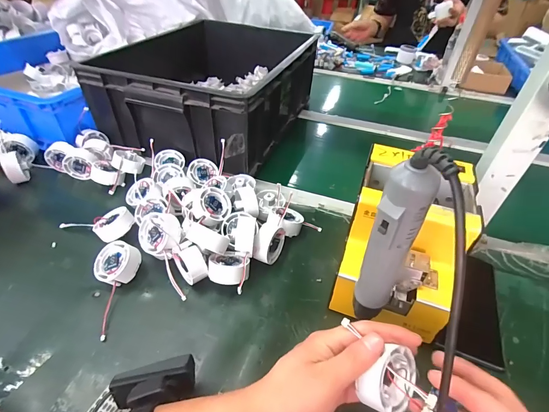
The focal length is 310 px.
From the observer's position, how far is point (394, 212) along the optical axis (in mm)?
208

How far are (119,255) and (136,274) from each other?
3.4 cm

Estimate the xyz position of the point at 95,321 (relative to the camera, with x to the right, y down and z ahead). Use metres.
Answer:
(-0.217, 0.140, 0.377)

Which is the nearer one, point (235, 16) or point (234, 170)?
point (234, 170)

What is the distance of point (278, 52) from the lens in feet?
2.824

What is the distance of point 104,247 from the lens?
0.420 m

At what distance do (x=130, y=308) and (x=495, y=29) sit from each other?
1.632 m

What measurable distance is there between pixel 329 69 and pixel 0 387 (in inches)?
43.94

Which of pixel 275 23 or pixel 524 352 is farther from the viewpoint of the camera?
pixel 275 23

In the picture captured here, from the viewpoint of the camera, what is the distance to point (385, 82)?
1.027m

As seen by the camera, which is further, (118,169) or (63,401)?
(118,169)

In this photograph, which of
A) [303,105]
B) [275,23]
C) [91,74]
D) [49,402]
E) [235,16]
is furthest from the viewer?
[275,23]

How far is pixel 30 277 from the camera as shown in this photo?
0.417 meters

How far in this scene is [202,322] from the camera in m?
0.380

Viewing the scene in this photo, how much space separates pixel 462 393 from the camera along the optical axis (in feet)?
0.730

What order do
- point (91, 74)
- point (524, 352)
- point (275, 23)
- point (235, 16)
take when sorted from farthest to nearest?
1. point (275, 23)
2. point (235, 16)
3. point (91, 74)
4. point (524, 352)

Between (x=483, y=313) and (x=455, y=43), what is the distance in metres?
0.875

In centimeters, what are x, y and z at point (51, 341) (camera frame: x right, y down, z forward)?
(-25.5, 15.4, 35.3)

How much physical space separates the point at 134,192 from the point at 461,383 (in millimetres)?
492

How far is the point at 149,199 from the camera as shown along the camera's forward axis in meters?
0.491

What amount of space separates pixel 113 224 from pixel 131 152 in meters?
0.179

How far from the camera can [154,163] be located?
1.843 feet

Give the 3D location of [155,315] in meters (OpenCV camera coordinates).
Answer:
(-0.148, 0.137, 0.386)
